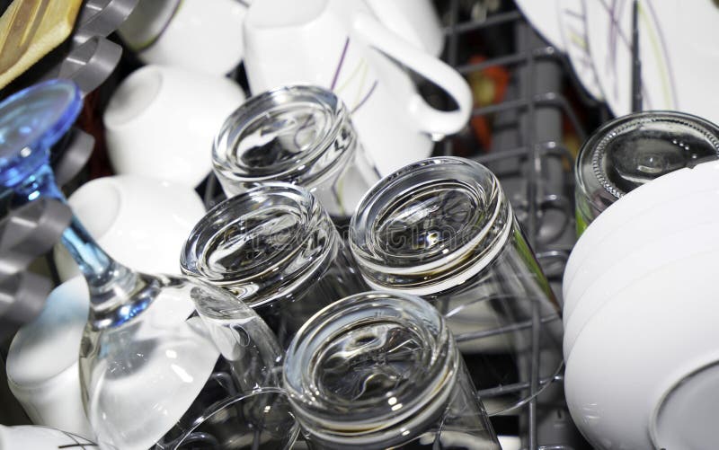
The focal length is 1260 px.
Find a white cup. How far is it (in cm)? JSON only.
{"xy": [52, 361], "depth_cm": 50.5}
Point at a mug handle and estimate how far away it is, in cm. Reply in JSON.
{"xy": [425, 70], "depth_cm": 60.0}
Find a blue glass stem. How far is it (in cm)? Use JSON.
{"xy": [82, 246], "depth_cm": 42.7}
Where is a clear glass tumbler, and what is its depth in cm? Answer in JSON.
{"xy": [465, 270], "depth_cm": 44.8}
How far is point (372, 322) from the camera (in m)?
0.433
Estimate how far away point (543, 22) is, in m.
0.644
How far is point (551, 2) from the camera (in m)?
0.638
